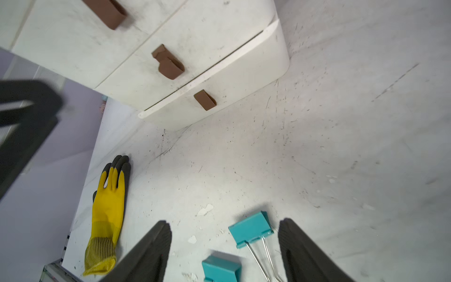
(1) Determine whether the small brown tab handle located at (171,68) is narrower than 6 cm.
Solution: yes
(2) Depth estimate for the small brown tab handle located at (171,68), please. Roughly is fine.
Solution: approx. 21 cm
